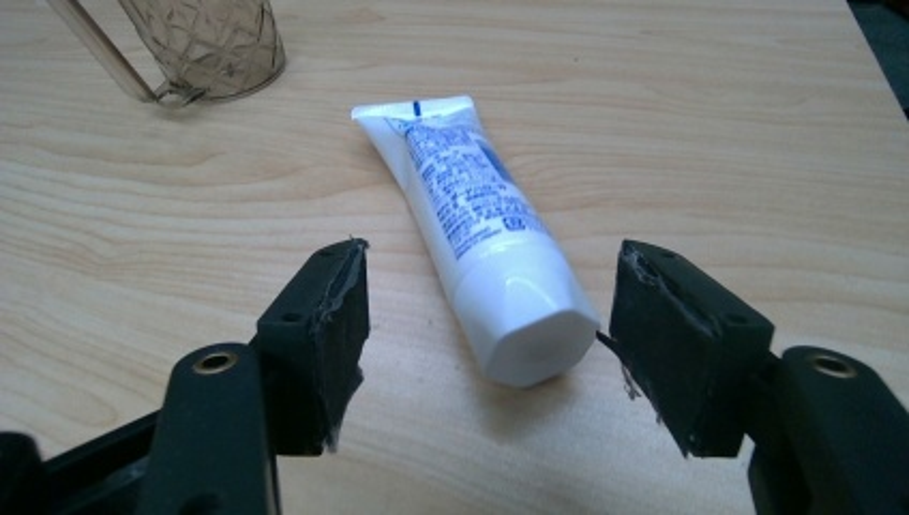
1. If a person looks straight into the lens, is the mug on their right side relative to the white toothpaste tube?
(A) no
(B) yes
(B)
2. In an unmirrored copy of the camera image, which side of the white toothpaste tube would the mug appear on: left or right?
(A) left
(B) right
(A)
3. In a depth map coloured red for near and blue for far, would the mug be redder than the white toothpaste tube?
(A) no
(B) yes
(A)
